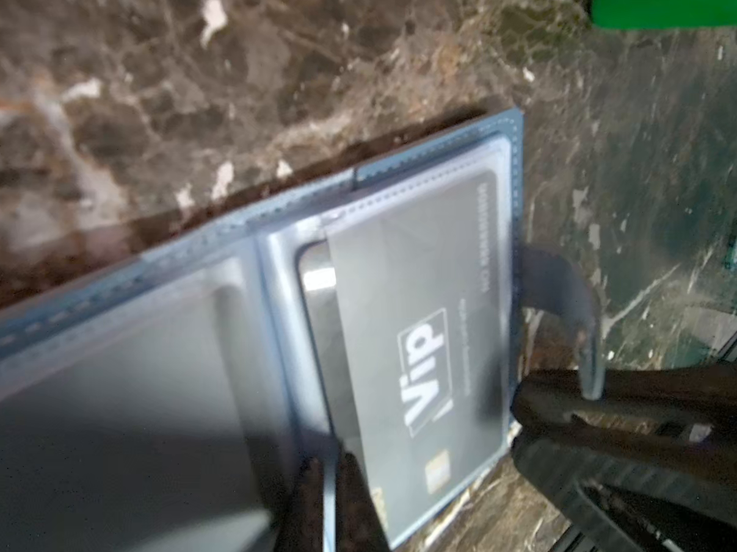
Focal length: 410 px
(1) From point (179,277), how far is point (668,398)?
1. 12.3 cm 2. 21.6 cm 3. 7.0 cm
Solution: 1. 12.3 cm
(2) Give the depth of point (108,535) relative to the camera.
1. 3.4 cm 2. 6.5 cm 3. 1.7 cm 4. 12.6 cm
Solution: 2. 6.5 cm
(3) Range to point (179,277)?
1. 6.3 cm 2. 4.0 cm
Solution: 1. 6.3 cm
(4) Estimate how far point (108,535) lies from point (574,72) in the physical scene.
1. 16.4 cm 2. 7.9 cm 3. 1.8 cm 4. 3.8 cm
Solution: 1. 16.4 cm
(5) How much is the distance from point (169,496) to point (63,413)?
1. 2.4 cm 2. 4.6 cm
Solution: 1. 2.4 cm
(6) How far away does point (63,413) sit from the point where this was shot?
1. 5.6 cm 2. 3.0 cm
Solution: 1. 5.6 cm
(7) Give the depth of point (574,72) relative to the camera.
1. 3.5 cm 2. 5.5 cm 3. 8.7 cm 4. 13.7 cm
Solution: 4. 13.7 cm
